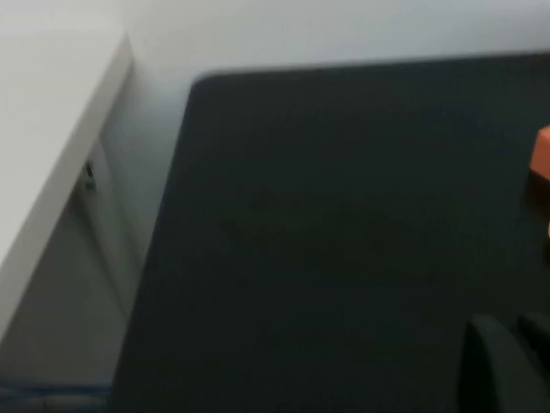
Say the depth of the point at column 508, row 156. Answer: 541mm
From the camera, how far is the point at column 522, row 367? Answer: 91mm
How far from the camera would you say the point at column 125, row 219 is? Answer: 899mm
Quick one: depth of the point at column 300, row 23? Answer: 704mm
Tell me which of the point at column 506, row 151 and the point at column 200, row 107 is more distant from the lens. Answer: The point at column 200, row 107
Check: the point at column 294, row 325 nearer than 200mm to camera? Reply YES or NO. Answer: NO
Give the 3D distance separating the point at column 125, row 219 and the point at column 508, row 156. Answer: 573mm
